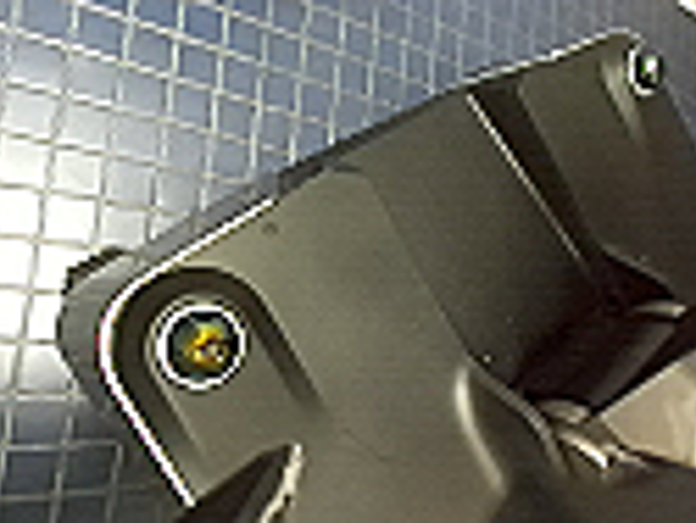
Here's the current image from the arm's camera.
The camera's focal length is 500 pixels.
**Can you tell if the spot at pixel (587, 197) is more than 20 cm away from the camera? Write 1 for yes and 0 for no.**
1

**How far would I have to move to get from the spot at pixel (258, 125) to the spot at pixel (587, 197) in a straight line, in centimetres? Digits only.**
40.1

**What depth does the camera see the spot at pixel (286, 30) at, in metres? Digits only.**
0.672

